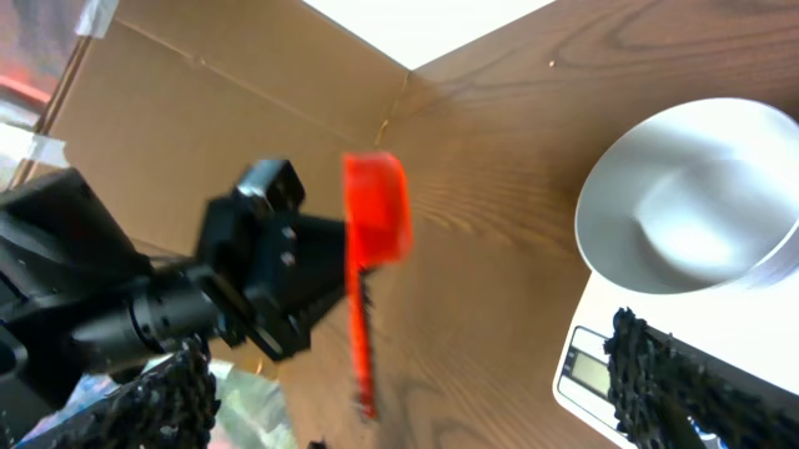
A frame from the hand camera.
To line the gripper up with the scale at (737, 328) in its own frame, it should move 7.3 inches to the right and 2.8 inches down.
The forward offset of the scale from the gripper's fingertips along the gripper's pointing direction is 4.1 inches.
